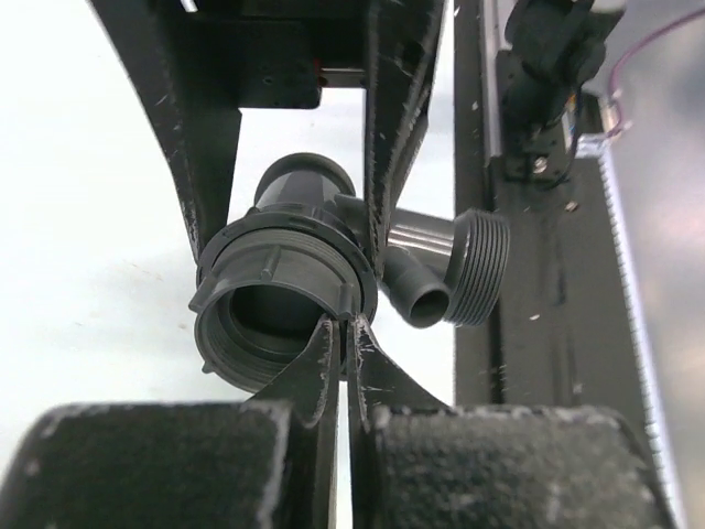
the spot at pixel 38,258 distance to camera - 44 cm.
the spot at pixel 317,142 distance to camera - 50 cm.
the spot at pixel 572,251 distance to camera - 42 cm.
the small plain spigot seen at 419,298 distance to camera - 19 cm.
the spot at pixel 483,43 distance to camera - 57 cm.
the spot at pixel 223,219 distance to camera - 18 cm.
